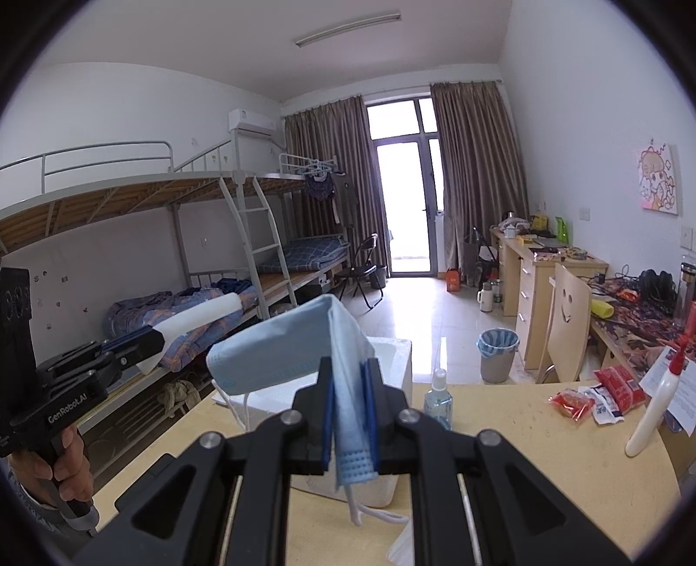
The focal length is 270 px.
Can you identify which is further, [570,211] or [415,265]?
[415,265]

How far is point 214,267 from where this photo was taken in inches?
105.16

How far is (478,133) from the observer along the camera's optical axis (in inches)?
103.79

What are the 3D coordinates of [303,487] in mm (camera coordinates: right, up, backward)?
(-59, -251, -282)

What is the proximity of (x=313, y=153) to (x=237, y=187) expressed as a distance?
7.389 ft

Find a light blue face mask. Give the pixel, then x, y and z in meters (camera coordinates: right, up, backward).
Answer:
[278,348], at (-0.038, -0.028, -0.139)

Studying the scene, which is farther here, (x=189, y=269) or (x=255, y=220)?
(x=255, y=220)

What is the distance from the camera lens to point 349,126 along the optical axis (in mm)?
3191

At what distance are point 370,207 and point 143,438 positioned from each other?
3.57m

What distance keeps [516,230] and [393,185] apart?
1.95 m

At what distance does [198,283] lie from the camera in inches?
94.34

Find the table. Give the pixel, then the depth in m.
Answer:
[551,450], 0.260 m

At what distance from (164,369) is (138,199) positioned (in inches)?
48.46

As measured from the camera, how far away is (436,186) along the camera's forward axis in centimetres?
326.3

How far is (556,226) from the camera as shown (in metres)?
1.85

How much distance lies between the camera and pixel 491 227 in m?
2.90

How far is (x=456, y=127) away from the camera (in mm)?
2712

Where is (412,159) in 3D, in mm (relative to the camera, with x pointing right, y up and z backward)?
(884, 1887, -3265)

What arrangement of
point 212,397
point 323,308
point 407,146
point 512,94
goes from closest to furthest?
point 323,308 → point 212,397 → point 512,94 → point 407,146

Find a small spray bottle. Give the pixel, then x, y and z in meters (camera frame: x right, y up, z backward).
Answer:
(438, 399), at (0.121, -0.137, -0.325)
